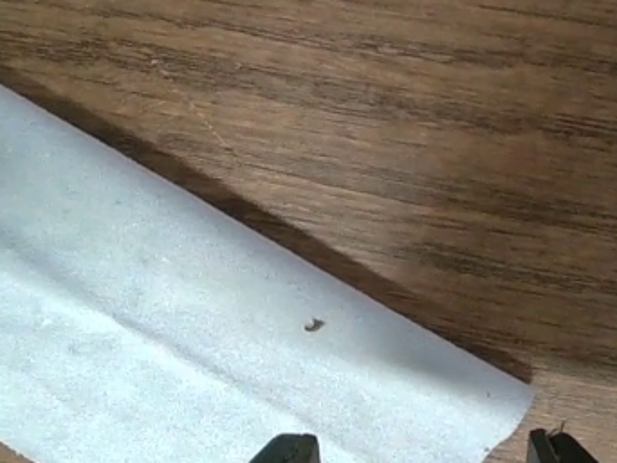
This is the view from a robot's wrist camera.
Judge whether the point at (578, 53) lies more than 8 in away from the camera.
Nope.

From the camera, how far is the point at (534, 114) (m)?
0.105

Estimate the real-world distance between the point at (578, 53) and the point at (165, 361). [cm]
9.1

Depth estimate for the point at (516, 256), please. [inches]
4.4

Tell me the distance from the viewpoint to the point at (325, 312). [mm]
124

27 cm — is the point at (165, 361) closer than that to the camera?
Yep.

